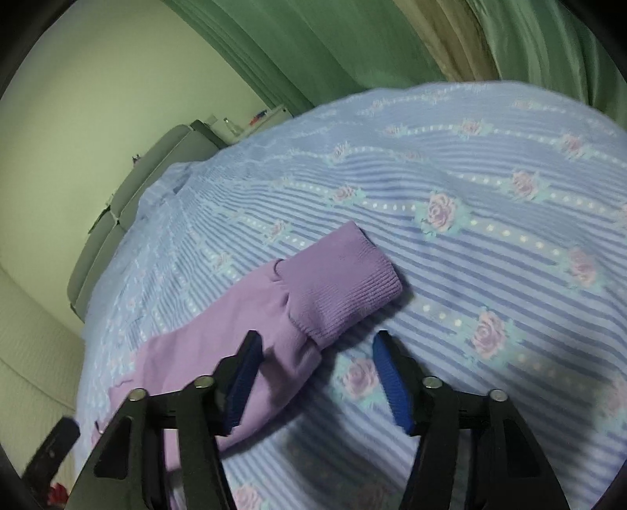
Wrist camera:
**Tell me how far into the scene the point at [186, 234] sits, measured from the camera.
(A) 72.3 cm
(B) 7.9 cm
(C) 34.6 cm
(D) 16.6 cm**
(C) 34.6 cm

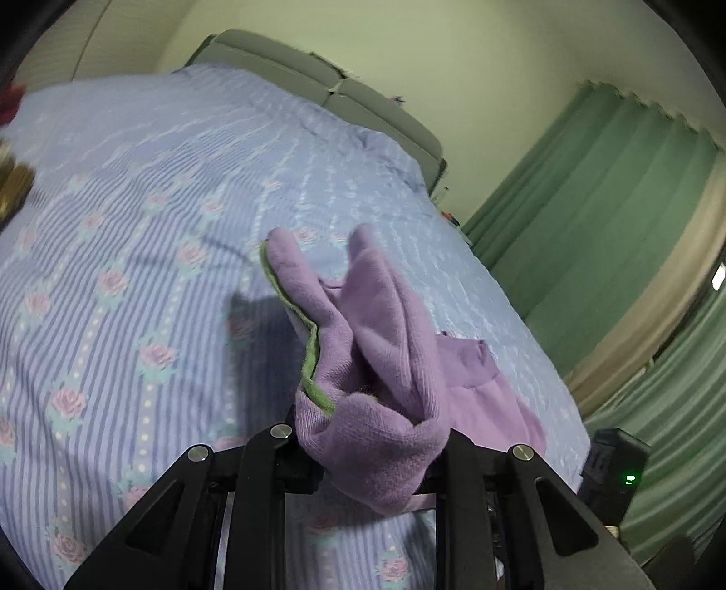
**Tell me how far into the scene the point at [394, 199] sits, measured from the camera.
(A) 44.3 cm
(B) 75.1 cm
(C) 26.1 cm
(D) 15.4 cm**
(B) 75.1 cm

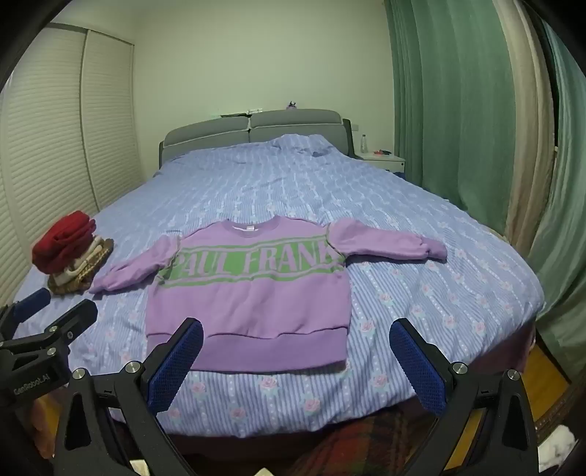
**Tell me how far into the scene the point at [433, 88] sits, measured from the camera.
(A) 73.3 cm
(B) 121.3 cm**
(B) 121.3 cm

